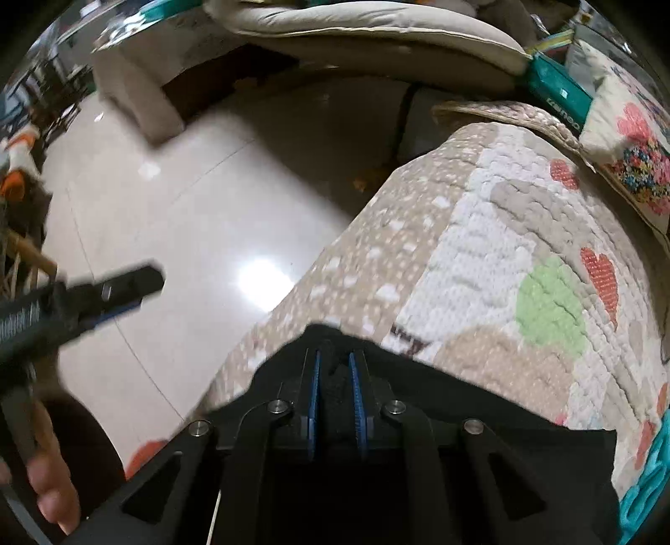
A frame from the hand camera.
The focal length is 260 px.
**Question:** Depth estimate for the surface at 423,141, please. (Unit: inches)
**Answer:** That's 16.6 inches.

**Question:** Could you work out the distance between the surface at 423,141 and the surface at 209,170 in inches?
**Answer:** Estimated: 21.4 inches.

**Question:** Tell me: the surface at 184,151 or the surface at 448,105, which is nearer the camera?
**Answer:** The surface at 448,105 sits closer.

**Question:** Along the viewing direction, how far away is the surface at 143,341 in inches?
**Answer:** About 18.1 inches.

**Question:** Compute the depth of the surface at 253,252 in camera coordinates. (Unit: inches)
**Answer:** Roughly 20.7 inches.

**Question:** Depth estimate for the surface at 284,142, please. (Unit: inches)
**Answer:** It's about 24.9 inches away.

